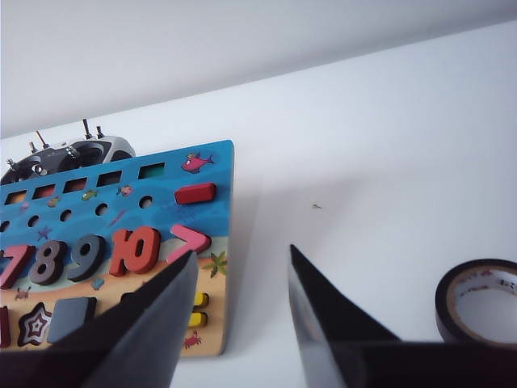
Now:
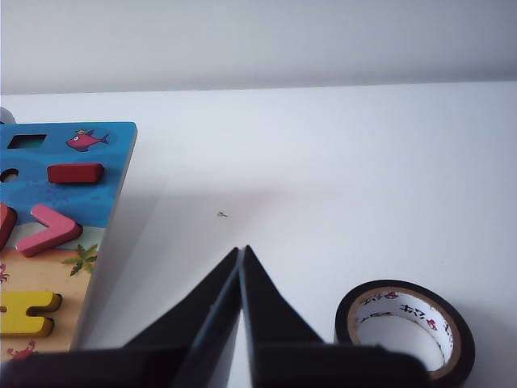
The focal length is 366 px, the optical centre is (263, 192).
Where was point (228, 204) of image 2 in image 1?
[319, 195]
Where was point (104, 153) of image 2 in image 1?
[212, 172]
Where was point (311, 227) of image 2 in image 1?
[401, 209]
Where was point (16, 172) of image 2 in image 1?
[150, 198]
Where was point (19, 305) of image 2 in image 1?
hidden
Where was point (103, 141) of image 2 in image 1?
[210, 162]
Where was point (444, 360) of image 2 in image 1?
out of view
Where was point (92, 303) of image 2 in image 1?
[228, 296]
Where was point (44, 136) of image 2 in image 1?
[163, 164]
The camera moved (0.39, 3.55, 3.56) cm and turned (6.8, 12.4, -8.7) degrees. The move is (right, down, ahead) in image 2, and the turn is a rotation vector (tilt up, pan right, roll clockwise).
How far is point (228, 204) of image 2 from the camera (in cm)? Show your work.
In image 1: (319, 195)
Lens distortion: small
Corrected for the turn = (319, 195) rotated by (-6.8, -12.4, 8.7) degrees = (235, 241)
Disparity in y = 241 - 204 = 37 px
Pixels from centre = 241 - 192 = 49 px
Depth = (focal length * move down - pixels from centre * move ahead) / disparity = (366 * 3.55 - 49 * 3.56) / 37 = (1299.3 - 174.44) / 37 = 1124.86 / 37 = 30.4 cm
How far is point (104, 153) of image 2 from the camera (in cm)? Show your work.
In image 1: (212, 172)
Lens distortion: small
Corrected for the turn = (212, 172) rotated by (-6.8, -12.4, 8.7) degrees = (128, 201)
Disparity in y = 201 - 153 = 48 px
Pixels from centre = 201 - 192 = 9 px
Depth = (focal length * move down - pixels from centre * move ahead) / disparity = (366 * 3.55 - 9 * 3.56) / 48 = (1299.3 - 32.04) / 48 = 1267.26 / 48 = 26.4 cm
